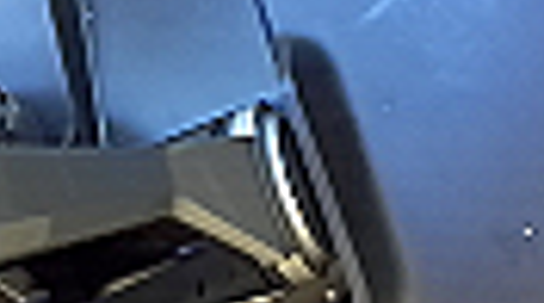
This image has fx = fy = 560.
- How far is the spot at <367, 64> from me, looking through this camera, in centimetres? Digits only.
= 41.2
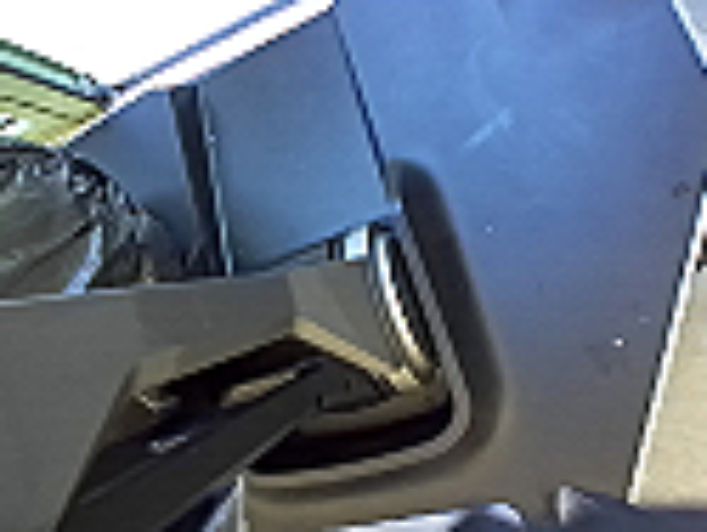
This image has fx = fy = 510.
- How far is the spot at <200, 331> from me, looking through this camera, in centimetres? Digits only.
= 18.9
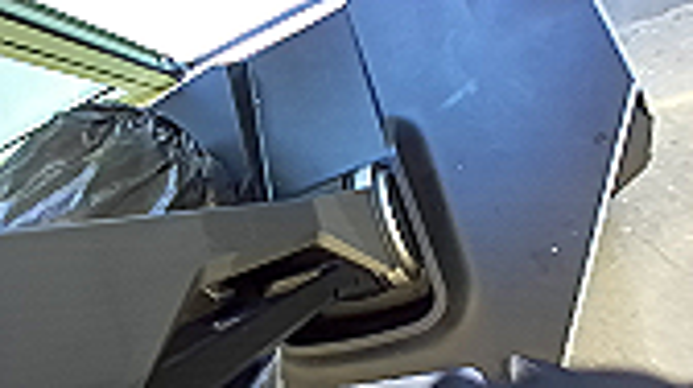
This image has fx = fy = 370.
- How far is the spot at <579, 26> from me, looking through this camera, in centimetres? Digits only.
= 37.0
